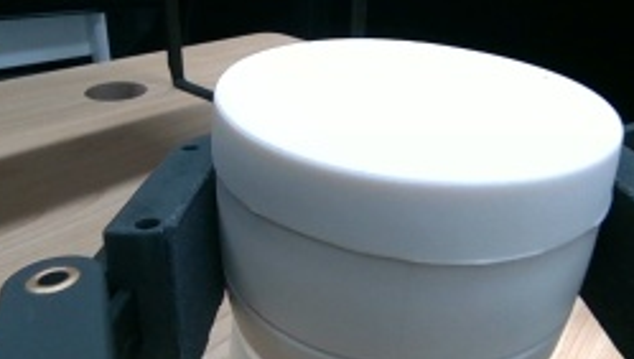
the surface at 156,311 vs the surface at 105,131 closest: surface at 156,311
true distance the surface at 110,110 to the surface at 413,306 (cm): 41.0
Euclidean the surface at 156,311–the surface at 105,131 (cm): 35.4
estimated depth of the surface at 329,179 (cm): 6.3
the surface at 159,337 ↔ the surface at 314,184 distance (cm): 3.2
the surface at 110,110 distance from lens (cm): 43.3
viewer distance to the surface at 314,184 (cm): 6.4
the surface at 413,306 depth from viewpoint (cm): 6.7
